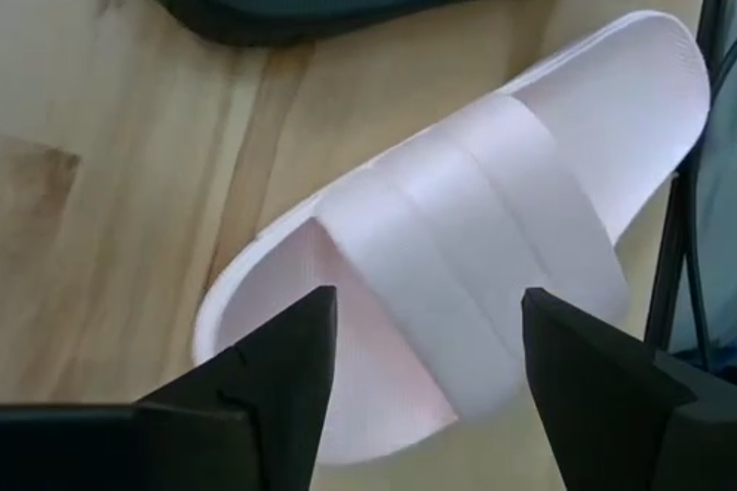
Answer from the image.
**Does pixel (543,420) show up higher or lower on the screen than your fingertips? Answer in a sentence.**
Pixel (543,420) is lower in the camera image.

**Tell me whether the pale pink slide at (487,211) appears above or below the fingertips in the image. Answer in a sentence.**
In the image, the pale pink slide at (487,211) is above the fingertips.

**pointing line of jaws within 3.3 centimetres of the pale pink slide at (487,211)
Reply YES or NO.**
YES.

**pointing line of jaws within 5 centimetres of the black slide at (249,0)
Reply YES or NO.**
NO.

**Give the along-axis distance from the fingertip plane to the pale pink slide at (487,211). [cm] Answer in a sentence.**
The forward offset of the pale pink slide at (487,211) from the gripper's fingertips along the tool axis is 4 centimetres.

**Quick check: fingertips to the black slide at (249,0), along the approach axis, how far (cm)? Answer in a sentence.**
Ignoring sideways offset, the black slide at (249,0) is ahead of the fingertips along the gripper's axis by 6 centimetres.

